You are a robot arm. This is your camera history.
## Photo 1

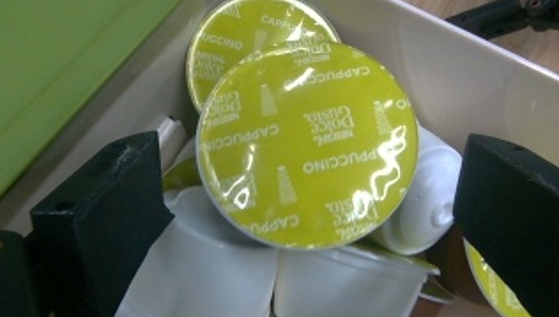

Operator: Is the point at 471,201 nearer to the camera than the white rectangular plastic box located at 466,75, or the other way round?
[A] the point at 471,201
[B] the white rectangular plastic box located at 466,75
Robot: A
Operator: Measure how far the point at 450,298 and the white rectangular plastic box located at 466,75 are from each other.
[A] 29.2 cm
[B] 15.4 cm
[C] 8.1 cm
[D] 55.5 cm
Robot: C
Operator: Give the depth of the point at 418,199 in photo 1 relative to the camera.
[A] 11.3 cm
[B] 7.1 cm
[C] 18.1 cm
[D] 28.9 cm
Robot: A
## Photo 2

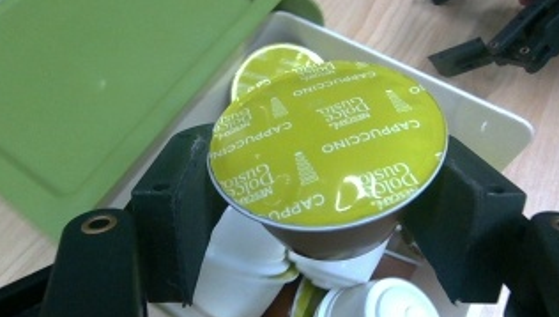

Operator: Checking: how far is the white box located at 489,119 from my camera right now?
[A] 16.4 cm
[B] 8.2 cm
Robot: A
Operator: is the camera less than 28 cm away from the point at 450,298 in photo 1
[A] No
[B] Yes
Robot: B
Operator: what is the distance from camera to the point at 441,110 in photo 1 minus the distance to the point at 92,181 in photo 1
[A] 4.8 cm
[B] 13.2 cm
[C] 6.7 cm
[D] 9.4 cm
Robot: C
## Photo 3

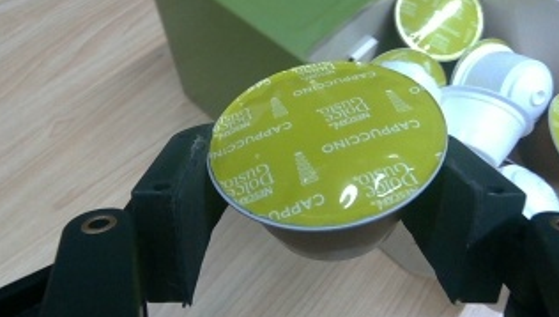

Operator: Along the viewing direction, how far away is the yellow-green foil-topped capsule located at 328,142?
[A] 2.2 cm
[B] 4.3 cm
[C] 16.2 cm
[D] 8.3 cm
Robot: D
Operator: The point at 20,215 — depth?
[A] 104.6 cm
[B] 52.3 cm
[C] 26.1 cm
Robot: C
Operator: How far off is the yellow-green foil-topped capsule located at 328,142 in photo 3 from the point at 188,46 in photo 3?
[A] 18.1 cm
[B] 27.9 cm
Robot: A
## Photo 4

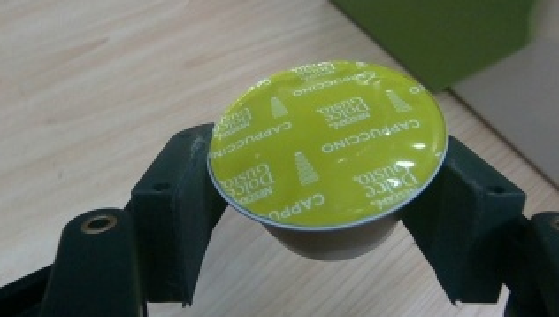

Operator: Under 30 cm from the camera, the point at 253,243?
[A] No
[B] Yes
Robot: B
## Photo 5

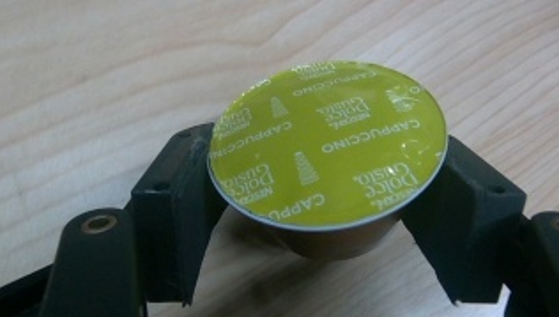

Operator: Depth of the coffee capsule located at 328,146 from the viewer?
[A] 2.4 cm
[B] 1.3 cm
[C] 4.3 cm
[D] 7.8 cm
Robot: D
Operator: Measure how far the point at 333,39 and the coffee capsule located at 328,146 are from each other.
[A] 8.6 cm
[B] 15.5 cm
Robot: A
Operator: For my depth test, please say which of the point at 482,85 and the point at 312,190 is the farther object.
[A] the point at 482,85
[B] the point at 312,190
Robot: A
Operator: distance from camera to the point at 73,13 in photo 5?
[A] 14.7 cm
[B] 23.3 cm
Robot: A
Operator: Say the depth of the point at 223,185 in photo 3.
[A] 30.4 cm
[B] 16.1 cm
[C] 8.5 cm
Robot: C
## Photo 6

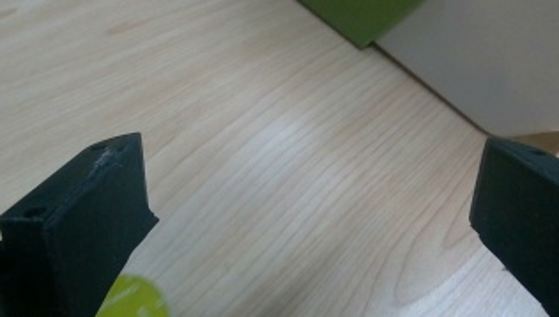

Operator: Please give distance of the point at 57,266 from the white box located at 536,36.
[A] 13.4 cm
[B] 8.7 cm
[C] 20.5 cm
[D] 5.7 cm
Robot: C
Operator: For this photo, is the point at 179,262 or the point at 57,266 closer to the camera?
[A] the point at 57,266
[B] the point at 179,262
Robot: A
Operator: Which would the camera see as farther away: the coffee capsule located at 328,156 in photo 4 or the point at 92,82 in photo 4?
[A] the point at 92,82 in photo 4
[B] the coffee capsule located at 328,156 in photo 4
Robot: A
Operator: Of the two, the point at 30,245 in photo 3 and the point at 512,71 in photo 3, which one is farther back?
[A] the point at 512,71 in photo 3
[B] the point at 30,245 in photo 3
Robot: B
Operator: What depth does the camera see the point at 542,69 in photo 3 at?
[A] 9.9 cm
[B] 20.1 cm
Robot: B
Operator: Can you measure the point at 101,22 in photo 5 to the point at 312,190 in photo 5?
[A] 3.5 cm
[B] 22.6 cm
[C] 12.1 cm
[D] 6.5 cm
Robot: C
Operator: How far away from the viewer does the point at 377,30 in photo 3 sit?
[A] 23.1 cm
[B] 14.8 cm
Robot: A
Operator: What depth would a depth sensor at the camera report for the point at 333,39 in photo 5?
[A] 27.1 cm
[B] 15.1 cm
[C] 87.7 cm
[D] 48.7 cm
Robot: B
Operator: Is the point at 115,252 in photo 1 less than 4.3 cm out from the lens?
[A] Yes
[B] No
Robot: B
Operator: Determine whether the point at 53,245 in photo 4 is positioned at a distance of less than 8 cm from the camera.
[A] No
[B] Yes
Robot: A
